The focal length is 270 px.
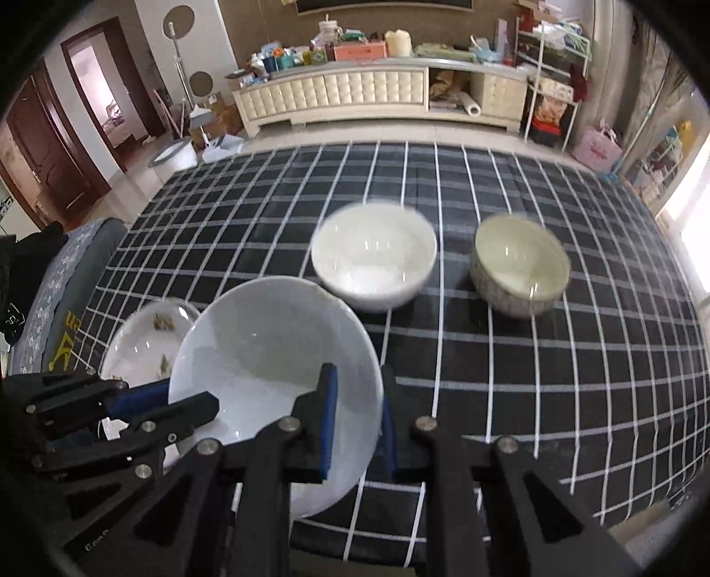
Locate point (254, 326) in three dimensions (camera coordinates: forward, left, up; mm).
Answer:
(144, 57, -15)

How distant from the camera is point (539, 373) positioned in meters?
0.199

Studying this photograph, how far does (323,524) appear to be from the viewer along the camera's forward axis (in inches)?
6.25

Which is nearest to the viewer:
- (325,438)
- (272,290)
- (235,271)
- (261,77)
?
(325,438)

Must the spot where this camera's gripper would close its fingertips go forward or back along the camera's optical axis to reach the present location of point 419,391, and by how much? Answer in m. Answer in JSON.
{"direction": "forward", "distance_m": 0.080}

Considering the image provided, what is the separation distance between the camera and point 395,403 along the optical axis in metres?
0.091

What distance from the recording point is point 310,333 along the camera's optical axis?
0.140 meters

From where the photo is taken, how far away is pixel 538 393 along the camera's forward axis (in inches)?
7.51

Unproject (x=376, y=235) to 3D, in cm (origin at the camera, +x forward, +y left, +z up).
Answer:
(25.7, -2.1, 6.3)

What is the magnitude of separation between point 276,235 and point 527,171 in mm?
403

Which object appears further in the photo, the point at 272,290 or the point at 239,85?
the point at 239,85

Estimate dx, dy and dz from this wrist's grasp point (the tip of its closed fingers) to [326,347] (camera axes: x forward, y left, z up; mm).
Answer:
(8, 16, 13)

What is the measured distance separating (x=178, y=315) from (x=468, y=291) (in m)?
0.286

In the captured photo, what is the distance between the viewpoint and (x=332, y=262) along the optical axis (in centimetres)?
24.2

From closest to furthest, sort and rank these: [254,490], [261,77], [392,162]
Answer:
[254,490]
[392,162]
[261,77]

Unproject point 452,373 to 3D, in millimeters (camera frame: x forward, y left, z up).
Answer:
(213, -82, -62)

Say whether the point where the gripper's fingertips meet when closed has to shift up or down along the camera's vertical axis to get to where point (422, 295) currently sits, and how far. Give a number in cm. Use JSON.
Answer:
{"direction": "up", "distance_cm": 4.1}

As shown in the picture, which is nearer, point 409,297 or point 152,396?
point 152,396

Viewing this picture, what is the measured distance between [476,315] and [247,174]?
0.417m

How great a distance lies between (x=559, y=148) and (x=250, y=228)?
1.743m

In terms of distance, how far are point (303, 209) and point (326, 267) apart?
14.7 cm

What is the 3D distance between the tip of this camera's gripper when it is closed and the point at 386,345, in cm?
10.8

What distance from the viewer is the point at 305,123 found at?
1341mm

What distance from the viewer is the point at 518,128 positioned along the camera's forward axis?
112.5 cm

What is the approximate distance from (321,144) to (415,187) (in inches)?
8.28

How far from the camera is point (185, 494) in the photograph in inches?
1.91

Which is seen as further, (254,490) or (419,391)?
(419,391)
